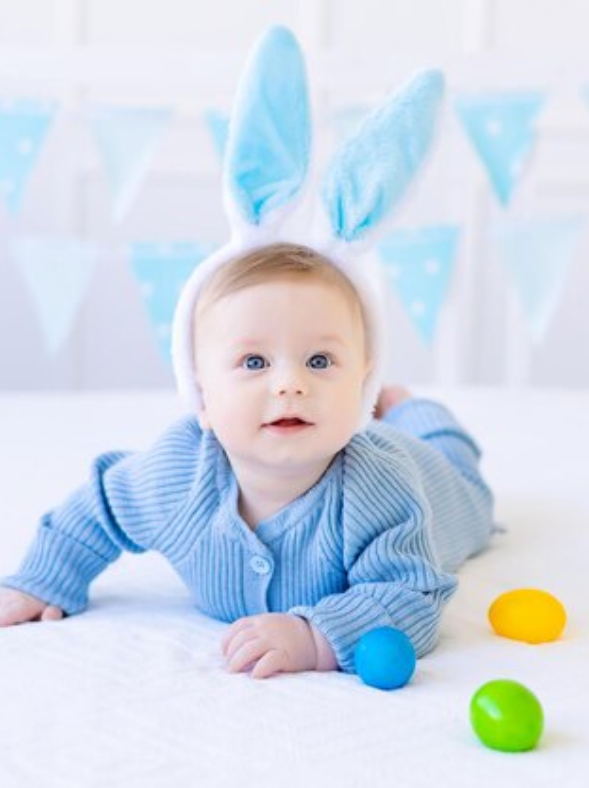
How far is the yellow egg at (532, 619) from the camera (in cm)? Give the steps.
Edge pixels: (487, 616), (567, 616)
Real span ≈ 6.0 cm
Span in pixels = 567 - 487 = 80 px
Focal length ≈ 1410 px
Distance = focal length · real span / span in pixels = 1410 · 6.0 / 80 = 105.8 cm
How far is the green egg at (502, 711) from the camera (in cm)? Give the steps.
Edge pixels: (469, 715), (544, 715)
Real span ≈ 4.4 cm
Span in pixels = 544 - 469 = 75 px
Distance = focal length · real span / span in pixels = 1410 · 4.4 / 75 = 82.7 cm
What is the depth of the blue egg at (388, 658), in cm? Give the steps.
Edge pixels: (384, 626), (384, 690)
Real span ≈ 4.3 cm
Span in pixels = 690 - 626 = 64 px
Distance = focal length · real span / span in pixels = 1410 · 4.3 / 64 = 94.7 cm
